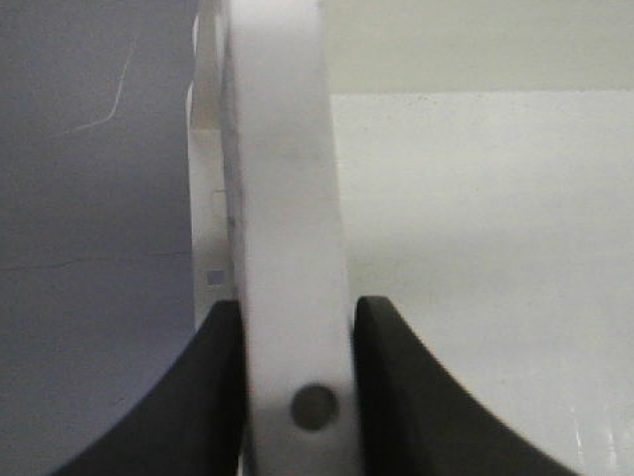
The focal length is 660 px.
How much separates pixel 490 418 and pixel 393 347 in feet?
0.063

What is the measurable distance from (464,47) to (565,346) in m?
0.159

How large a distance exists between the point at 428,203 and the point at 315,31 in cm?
24.7

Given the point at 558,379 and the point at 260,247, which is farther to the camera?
the point at 558,379

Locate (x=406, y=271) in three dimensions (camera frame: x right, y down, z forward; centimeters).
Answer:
(4.5, 1.6, 33.1)

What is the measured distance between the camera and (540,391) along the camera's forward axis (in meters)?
0.334

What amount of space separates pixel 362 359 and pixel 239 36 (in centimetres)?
5.3

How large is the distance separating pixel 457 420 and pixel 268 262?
32 millimetres

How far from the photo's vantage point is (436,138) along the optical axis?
1.116 feet

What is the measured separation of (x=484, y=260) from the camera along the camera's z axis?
0.339m

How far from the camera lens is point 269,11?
0.098 m

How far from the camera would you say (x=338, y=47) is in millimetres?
281

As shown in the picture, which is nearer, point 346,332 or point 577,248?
point 346,332

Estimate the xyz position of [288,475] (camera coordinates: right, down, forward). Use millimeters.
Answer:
(-4, 29, 85)

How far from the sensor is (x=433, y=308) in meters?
0.330

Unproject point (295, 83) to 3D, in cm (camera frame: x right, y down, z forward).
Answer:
(-0.3, -2.3, 9.7)

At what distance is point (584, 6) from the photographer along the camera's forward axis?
0.274m

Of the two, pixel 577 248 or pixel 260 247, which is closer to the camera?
pixel 260 247

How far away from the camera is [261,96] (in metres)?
0.096

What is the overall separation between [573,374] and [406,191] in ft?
0.400

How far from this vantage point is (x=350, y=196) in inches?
13.05
